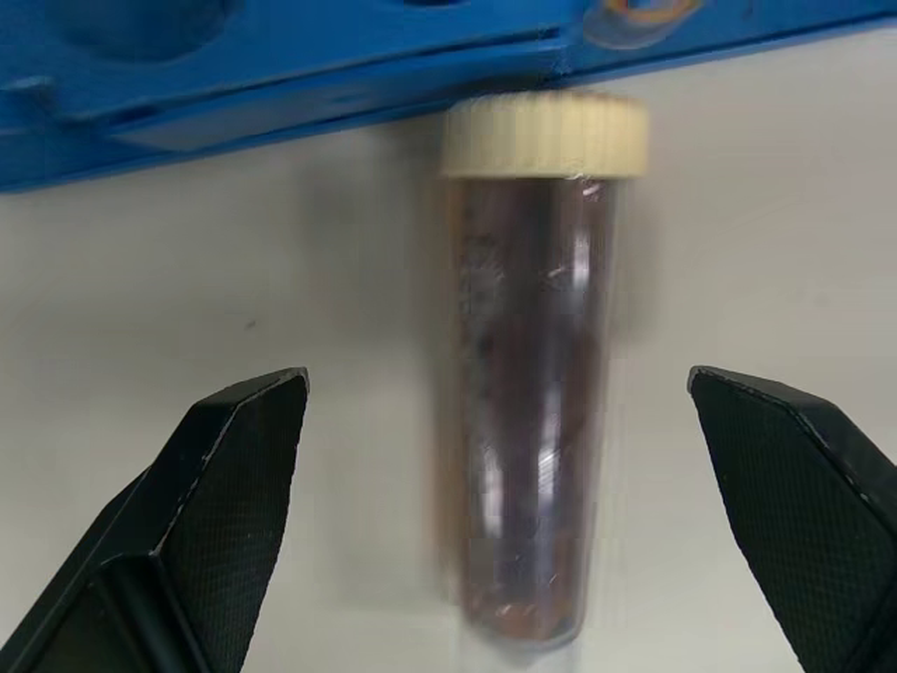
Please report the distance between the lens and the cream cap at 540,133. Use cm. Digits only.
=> 9.0
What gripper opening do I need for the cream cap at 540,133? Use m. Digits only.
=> 0.013
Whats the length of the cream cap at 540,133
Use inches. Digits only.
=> 1.4
